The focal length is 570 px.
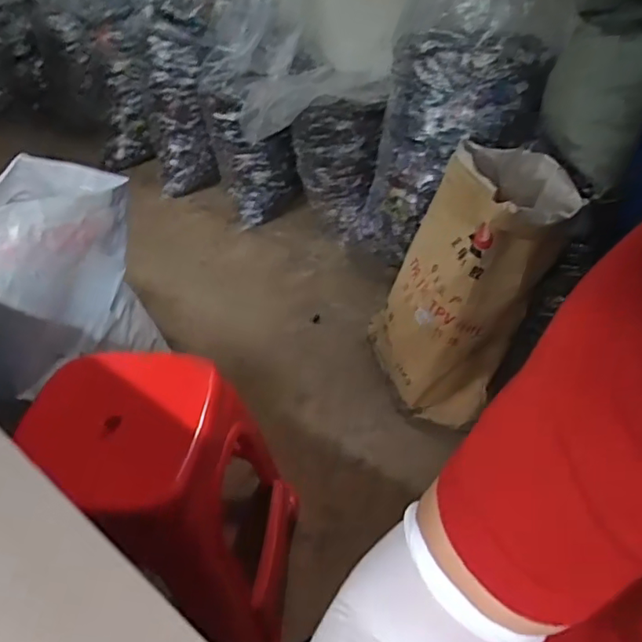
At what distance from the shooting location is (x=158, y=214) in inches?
74.39

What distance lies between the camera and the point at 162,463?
2.577ft

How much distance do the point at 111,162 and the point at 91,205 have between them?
149.5cm

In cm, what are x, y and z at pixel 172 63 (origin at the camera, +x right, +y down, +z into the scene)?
(-49.9, -86.6, 192.3)

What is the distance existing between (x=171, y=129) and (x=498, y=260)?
1408mm

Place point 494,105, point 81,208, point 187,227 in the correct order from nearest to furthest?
1. point 81,208
2. point 494,105
3. point 187,227

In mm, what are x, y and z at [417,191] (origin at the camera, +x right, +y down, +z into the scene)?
(249, -336, 1481)

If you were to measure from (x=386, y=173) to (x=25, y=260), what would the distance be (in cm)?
93.3

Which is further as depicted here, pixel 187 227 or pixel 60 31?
pixel 60 31

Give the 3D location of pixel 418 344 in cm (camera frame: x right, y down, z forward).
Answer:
(20.8, 4.9, 121.8)

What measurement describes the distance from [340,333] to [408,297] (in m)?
0.354

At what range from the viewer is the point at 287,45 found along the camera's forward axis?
6.063 feet

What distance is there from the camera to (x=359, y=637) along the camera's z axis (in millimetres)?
297

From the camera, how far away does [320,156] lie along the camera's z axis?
1714 mm

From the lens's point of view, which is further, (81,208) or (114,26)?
(114,26)

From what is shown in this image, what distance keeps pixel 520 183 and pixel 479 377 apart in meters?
0.424

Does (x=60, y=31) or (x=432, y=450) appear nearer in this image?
(x=432, y=450)

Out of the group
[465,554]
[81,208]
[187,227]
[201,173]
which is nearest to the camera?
[465,554]

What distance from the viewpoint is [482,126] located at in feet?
4.524

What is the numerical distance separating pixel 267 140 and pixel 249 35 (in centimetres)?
32.9

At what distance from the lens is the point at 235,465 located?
1276 millimetres

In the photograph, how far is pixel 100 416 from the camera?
83.3cm

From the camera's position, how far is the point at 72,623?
0.366 m
